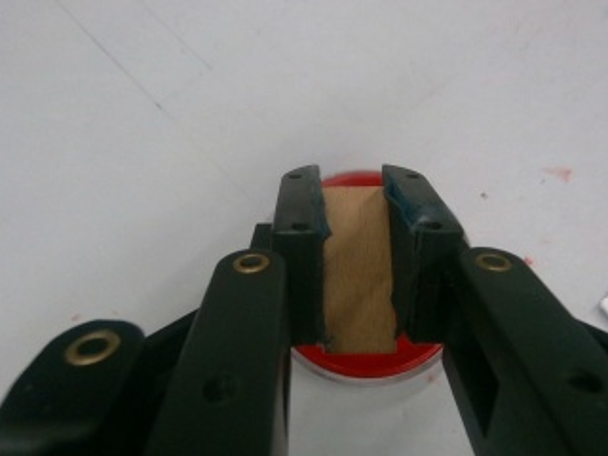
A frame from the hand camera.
Along the viewing direction, how far away is point (69, 217)? No need to be exact. 180 mm.
Along the viewing direction, how far away is the round red dish near (365, 363)? No need to be exact. 140 mm.
Along the viewing direction, how far away is the tan brown block near (360, 276)? No need to be exact. 95 mm.
Along the viewing direction, how far away is point (316, 223)? No need to be exact. 84 mm.
